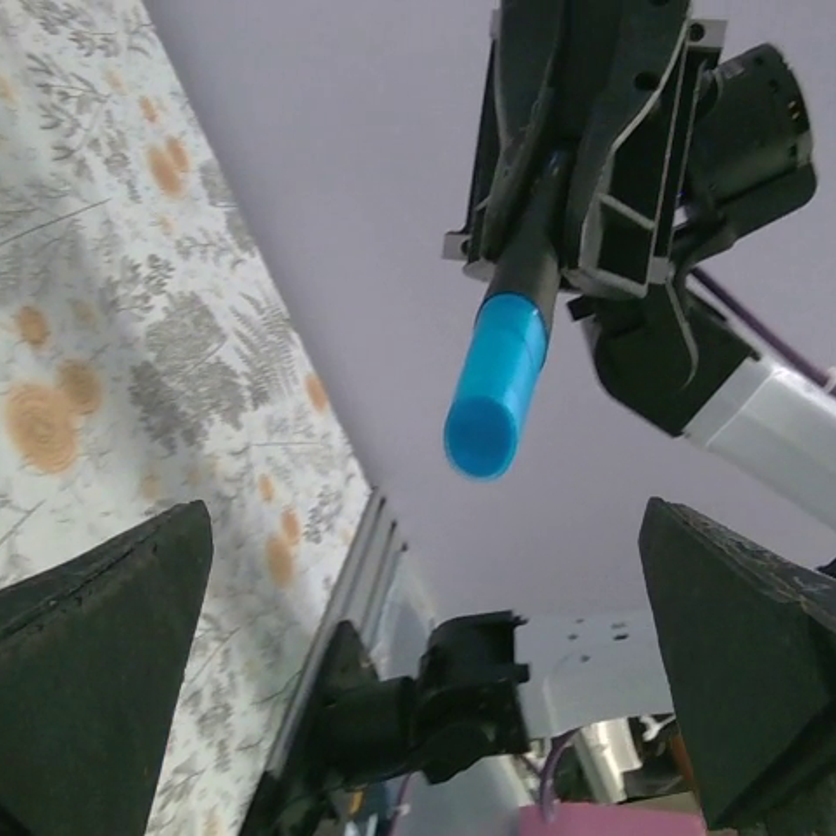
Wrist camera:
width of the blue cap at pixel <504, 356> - 1.5 centimetres
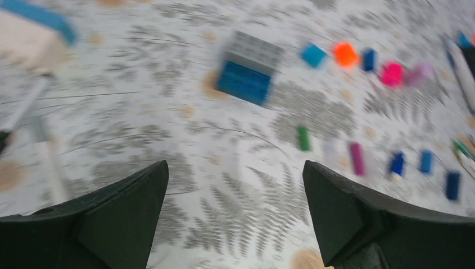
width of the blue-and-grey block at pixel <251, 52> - 3.5 centimetres
